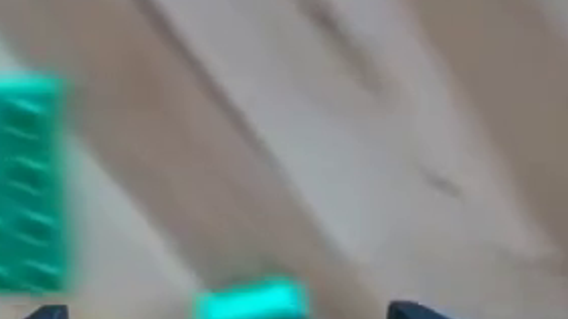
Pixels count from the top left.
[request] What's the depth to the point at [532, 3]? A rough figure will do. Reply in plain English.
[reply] Around 20 centimetres.
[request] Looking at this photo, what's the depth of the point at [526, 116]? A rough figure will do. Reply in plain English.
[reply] I'd say 21 centimetres.
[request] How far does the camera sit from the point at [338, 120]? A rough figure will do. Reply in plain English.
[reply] That's 20 centimetres.
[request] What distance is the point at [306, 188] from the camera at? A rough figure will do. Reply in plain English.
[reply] The point at [306, 188] sits about 21 centimetres away.
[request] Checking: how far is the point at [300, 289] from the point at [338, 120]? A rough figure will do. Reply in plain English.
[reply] Just about 6 centimetres.
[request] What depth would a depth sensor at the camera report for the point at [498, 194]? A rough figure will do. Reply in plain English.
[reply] Looks like 22 centimetres.
